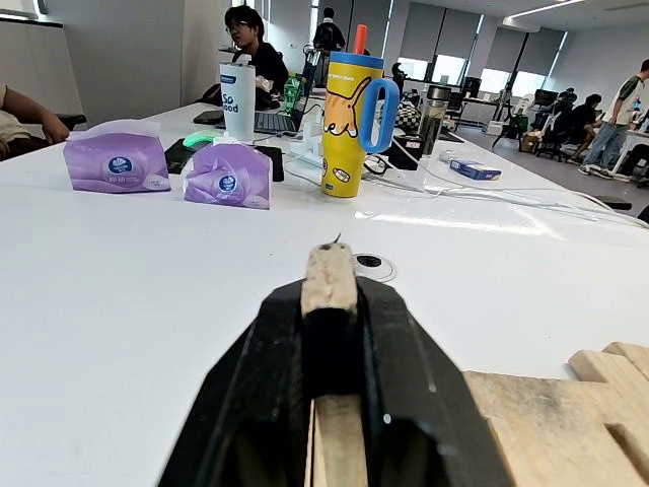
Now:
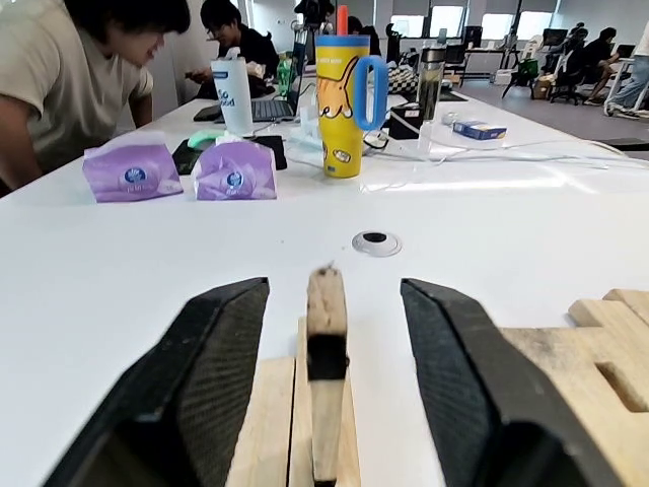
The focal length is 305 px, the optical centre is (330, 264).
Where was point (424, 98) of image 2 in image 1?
[425, 133]
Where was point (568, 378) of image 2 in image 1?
[577, 441]
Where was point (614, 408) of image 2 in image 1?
[629, 480]
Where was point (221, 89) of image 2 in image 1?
[226, 94]
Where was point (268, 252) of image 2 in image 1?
[254, 262]
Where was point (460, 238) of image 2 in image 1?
[457, 272]
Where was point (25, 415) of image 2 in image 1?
out of view
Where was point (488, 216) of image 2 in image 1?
[484, 253]
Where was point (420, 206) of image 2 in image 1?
[416, 235]
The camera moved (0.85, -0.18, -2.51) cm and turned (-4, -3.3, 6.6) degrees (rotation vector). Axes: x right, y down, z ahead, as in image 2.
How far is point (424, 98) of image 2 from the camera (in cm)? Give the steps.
In image 1: (425, 133)
Lens distortion: small
With the camera's turn undone = (425, 133) rotated by (4, 3.3, -6.6) degrees = (430, 92)
Shift in x = 430 − 424 = 6 px, too small to triangulate
Estimated depth ≈ 88.2 cm
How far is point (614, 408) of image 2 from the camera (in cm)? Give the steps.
In image 1: (629, 480)
Lens distortion: too large to triangulate
Estimated depth ≈ 17.8 cm
